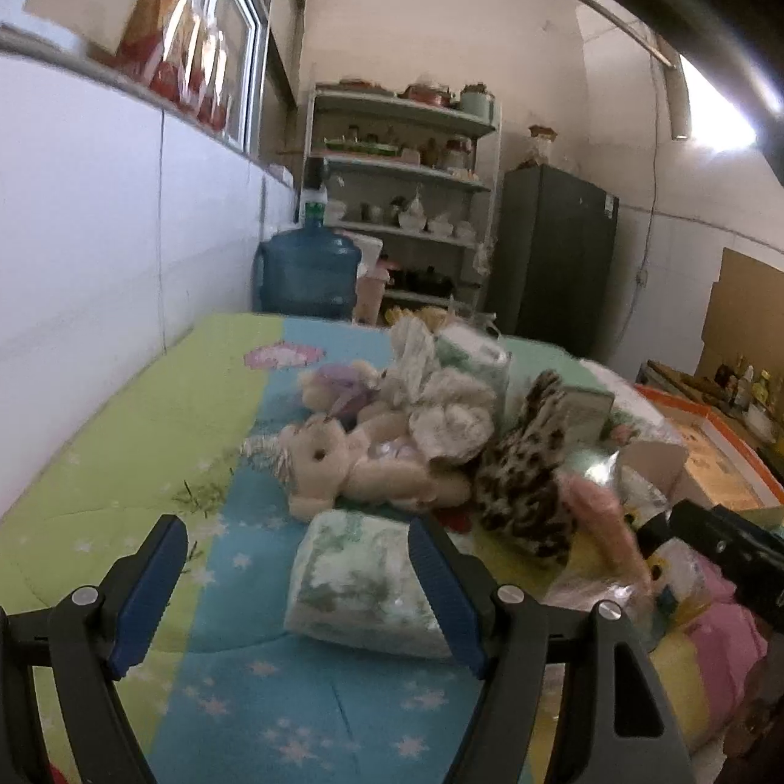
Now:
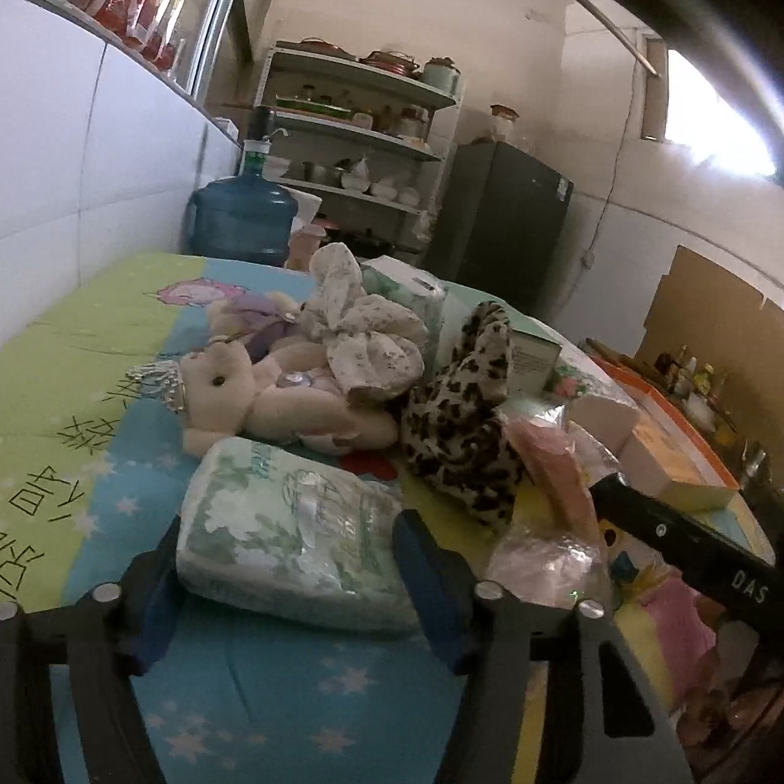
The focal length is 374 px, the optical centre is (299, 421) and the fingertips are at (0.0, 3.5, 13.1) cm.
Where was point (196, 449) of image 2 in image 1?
[300, 513]
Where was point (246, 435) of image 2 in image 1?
[342, 500]
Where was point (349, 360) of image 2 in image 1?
[429, 432]
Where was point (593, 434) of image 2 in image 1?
[644, 476]
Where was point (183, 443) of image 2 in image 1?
[288, 507]
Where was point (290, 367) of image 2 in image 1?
[378, 437]
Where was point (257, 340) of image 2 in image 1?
[346, 410]
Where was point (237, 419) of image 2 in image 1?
[335, 487]
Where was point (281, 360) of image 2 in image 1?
[369, 431]
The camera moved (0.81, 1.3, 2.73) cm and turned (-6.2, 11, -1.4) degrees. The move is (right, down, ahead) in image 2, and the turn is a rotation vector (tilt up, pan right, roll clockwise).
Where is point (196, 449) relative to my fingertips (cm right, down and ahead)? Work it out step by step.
Same point in image 1: (300, 513)
Lens distortion: too large to triangulate
Depth ≈ 14.4 cm
Right of the camera = (x − centre x) × depth / focal length = (196 − 299) × 14.4 / 374 = -4.0 cm
Down from the camera = (y − centre y) × depth / focal length = (449 − 421) × 14.4 / 374 = 1.1 cm
Offset = (right, down, depth) − fingertips = (-4.0, 1.1, 14.4) − (0.0, 3.5, 13.1) = (-4.0, -2.4, 1.3) cm
Would the fingertips close on that exact spot? no
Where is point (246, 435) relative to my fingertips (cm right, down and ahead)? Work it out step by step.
Same point in image 1: (342, 500)
Lens distortion: too large to triangulate
Depth ≈ 15.7 cm
Right of the camera = (x − centre x) × depth / focal length = (246 − 299) × 15.7 / 374 = -2.2 cm
Down from the camera = (y − centre y) × depth / focal length = (435 − 421) × 15.7 / 374 = 0.6 cm
Offset = (right, down, depth) − fingertips = (-2.2, 0.6, 15.7) − (0.0, 3.5, 13.1) = (-2.2, -2.9, 2.6) cm
Would the fingertips close on that exact spot? no
